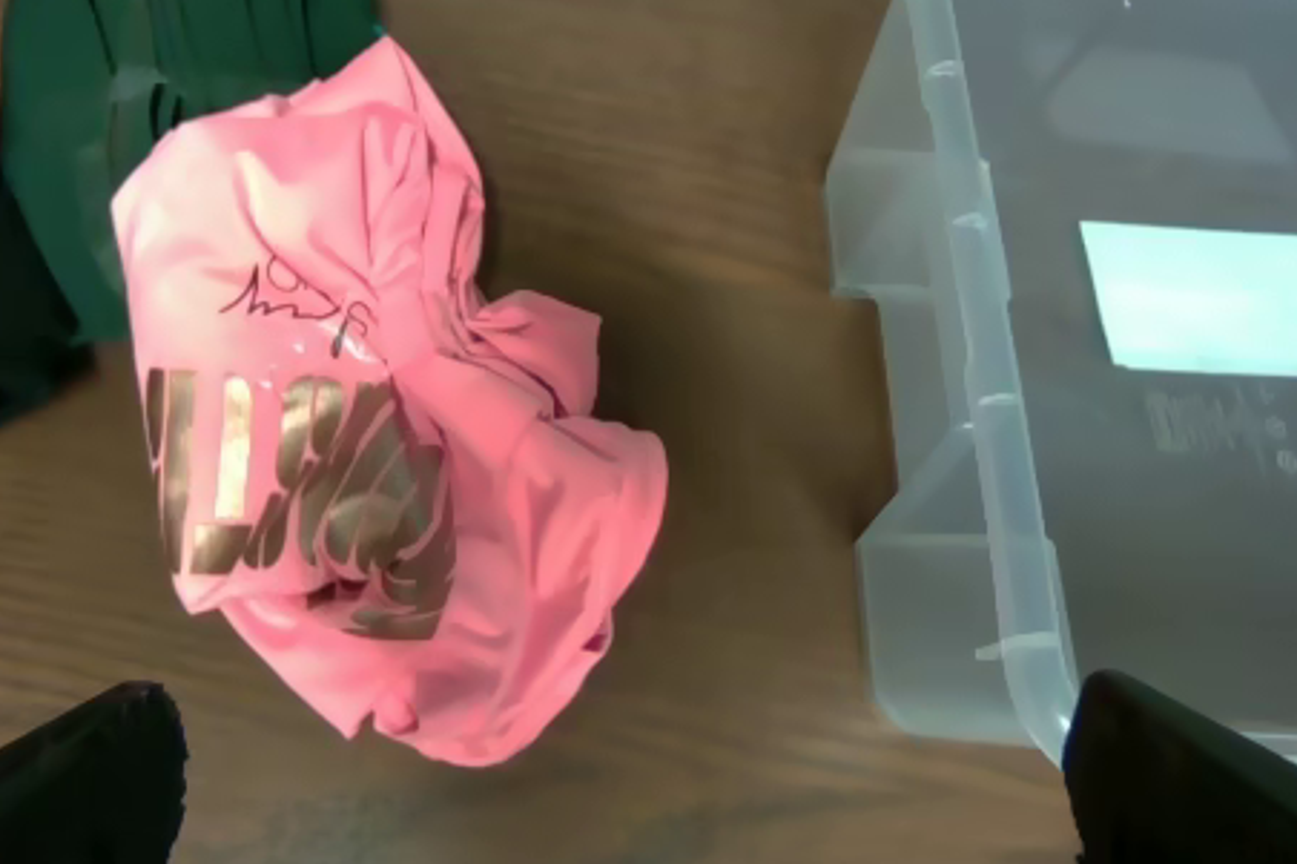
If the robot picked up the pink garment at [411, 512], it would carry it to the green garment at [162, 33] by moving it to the left in the frame.
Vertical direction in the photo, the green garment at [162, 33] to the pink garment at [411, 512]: down.
